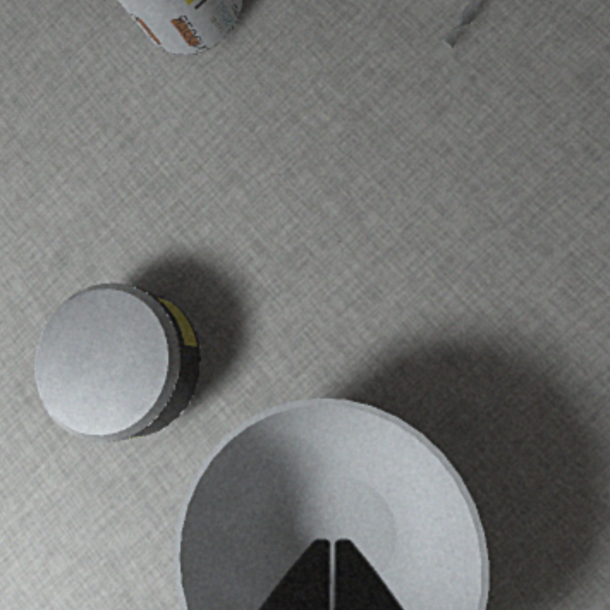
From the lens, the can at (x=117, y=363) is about 0.30 m away.
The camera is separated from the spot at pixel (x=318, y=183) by 0.32 m.
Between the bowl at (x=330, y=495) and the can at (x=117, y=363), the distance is 0.13 m.
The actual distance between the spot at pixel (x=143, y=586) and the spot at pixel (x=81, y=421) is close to 0.10 m.
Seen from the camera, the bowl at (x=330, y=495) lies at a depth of 0.29 m.
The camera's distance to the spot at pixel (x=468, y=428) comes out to 0.28 m.
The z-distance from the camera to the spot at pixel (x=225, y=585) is 0.28 m.
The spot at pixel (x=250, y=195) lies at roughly 0.33 m from the camera.
